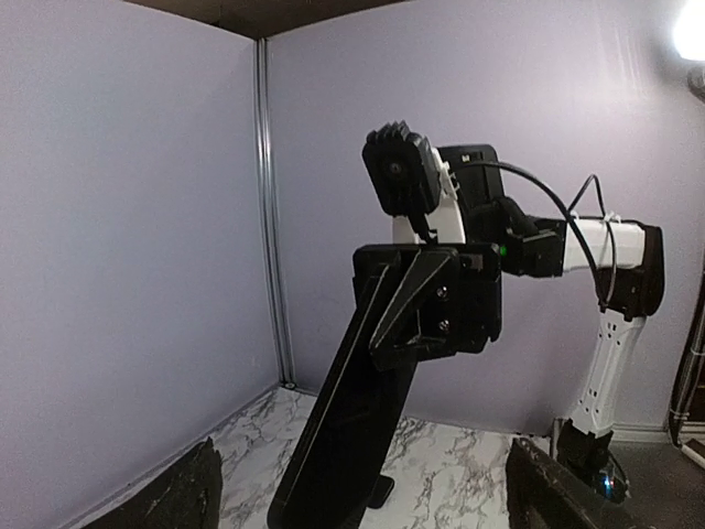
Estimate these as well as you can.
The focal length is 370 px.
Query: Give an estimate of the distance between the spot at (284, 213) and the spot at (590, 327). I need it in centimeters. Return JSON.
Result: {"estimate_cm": 76.9}
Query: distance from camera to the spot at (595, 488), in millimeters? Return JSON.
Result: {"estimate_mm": 475}
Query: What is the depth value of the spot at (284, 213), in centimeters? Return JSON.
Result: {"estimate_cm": 93.9}
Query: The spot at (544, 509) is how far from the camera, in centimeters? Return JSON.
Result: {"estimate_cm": 6.8}
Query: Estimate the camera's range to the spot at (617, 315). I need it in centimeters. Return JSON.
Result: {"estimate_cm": 43.0}
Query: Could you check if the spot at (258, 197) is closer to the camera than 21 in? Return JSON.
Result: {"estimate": false}
